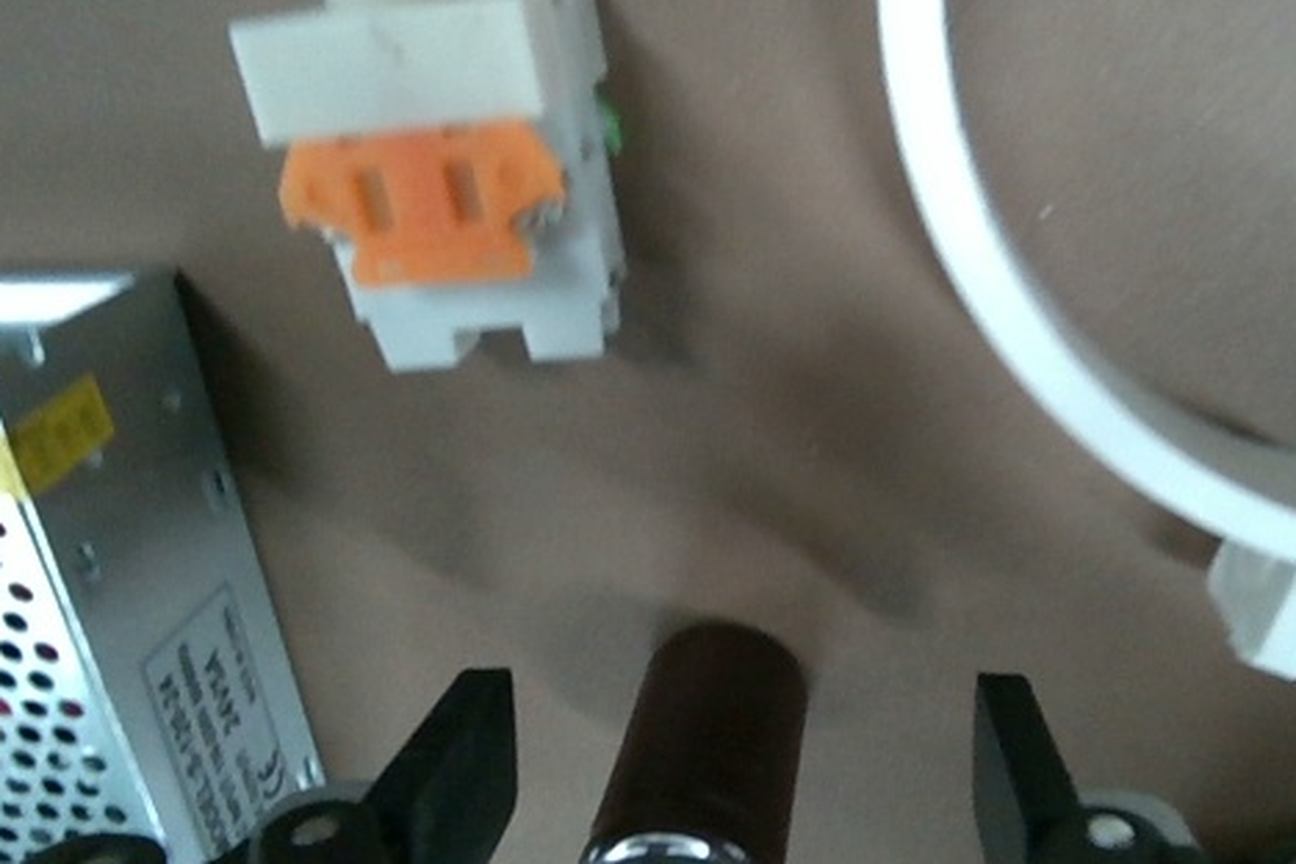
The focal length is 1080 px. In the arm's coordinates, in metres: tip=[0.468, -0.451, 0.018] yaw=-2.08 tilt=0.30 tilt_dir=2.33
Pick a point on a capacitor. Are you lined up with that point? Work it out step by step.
Capacitor: at (693, 832)
Going straight down, the gripper lands at: (741, 755)
Error right in the image ~ -0.004 m
Error up in the image ~ 0.001 m
Image right, in the arm's axes = (cos(yaw), sin(yaw)) = (cos(-2.08), sin(-2.08)) = (-0.487, -0.873)
Image up, in the arm's axes = (-sin(yaw), cos(yaw)) = (0.873, -0.487)
Move = error right * image right + error up * image up = -0.004 * (-0.487, -0.873) + 0.001 * (0.873, -0.487) = (0.003, 0.003) m
New position = tip + move = (0.468, -0.451) + (0.003, 0.003) = (0.471, -0.448) m
Length of the move = sqrt(0.003**2 + 0.003**2) = 0.004 m
Lined up (within 0.02 m)? 0.004 < 0.02, so yes
